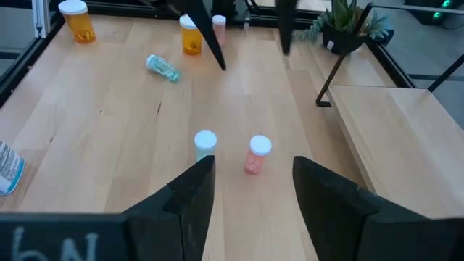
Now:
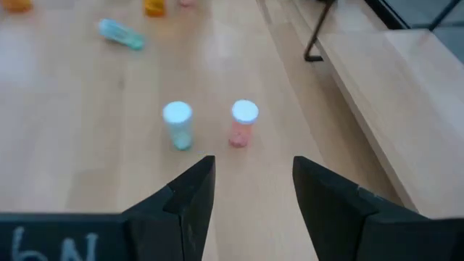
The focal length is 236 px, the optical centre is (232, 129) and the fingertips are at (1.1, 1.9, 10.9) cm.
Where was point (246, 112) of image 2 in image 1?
[261, 145]
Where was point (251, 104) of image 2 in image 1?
[266, 139]
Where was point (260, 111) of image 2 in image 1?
[273, 146]
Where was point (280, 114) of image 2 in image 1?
[290, 150]
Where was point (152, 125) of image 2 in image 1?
[181, 147]
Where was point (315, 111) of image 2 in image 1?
[321, 150]
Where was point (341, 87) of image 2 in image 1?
[343, 130]
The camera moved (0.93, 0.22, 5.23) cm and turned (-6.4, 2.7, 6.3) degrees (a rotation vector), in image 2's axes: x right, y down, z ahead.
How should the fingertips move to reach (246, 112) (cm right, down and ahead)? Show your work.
Match in image 1: (261, 145)
Lens distortion: small
Corrected for the turn = (261, 145) rotated by (6.4, -2.7, -6.3) degrees = (250, 116)
Disparity in x = 250 − 246 = 4 px, too small to triangulate
Depth ≈ 23.5 cm
Right of the camera = (x − centre x) × depth / focal length = (246 − 232) × 23.5 / 236 = 1.4 cm
Down from the camera = (y − centre y) × depth / focal length = (112 − 129) × 23.5 / 236 = -1.7 cm
Offset = (right, down, depth) − fingertips = (1.4, -1.7, 23.5) − (1.1, 1.9, 10.9) = (0.3, -3.6, 12.6) cm
Between the fingers? no
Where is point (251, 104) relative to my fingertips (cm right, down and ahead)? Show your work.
Match in image 1: (266, 139)
Lens distortion: small
Corrected for the turn = (266, 139) rotated by (6.4, -2.7, -6.3) degrees = (254, 109)
Disparity in y = 109 − 104 = 5 px, too small to triangulate
Depth ≈ 24.1 cm
Right of the camera = (x − centre x) × depth / focal length = (251 − 232) × 24.1 / 236 = 1.9 cm
Down from the camera = (y − centre y) × depth / focal length = (104 − 129) × 24.1 / 236 = -2.6 cm
Offset = (right, down, depth) − fingertips = (1.9, -2.6, 24.1) − (1.1, 1.9, 10.9) = (0.8, -4.5, 13.2) cm
Between the fingers? no
